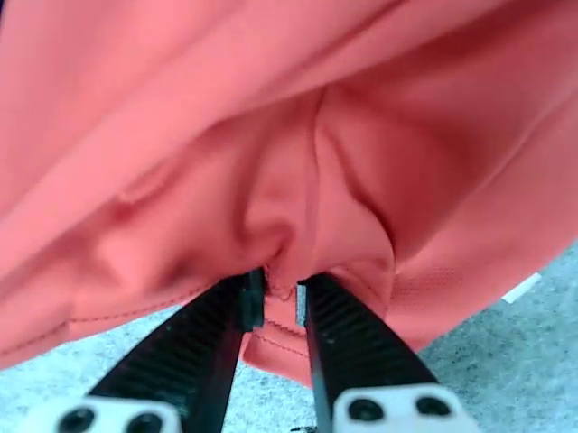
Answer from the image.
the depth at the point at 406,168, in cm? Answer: 12.0
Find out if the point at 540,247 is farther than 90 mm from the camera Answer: yes
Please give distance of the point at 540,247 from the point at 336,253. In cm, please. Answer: 6.4
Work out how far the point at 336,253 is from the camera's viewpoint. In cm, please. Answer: 12.7
